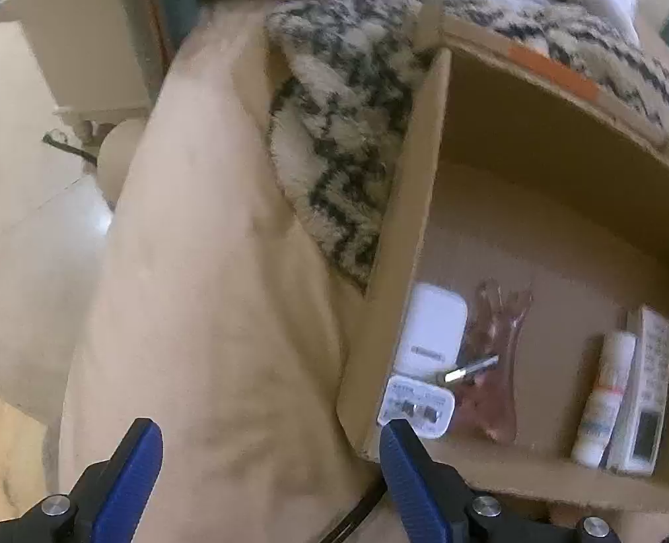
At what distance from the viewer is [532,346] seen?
248 mm

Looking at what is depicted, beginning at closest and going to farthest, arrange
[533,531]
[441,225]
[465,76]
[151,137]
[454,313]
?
[533,531]
[465,76]
[454,313]
[441,225]
[151,137]

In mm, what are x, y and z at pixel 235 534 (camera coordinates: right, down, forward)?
(-50, 142, 182)

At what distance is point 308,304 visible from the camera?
251mm

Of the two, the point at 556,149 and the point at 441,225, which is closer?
the point at 556,149

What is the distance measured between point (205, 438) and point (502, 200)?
24.4 centimetres

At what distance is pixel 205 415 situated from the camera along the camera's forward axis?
0.21 meters

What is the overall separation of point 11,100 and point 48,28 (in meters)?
0.67

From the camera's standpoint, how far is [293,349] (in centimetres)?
23.6

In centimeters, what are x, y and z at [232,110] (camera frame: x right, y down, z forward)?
(-8.3, -14.2, 32.8)

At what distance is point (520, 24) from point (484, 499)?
0.45 meters

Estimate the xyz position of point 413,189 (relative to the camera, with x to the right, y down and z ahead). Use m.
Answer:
(0.035, -0.037, 0.177)

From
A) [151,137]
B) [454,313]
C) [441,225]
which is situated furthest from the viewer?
[151,137]

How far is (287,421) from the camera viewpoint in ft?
0.71

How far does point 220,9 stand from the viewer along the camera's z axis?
16.43 inches

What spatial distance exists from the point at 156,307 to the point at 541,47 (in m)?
0.43

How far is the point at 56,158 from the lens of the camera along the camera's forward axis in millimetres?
842

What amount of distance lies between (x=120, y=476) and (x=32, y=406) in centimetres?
74.8

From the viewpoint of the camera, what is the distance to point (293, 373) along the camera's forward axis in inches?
9.05

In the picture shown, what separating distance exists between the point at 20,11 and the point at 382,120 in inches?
30.39

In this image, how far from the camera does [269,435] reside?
0.696ft

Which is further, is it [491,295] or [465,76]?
[491,295]

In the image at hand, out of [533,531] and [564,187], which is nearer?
[533,531]
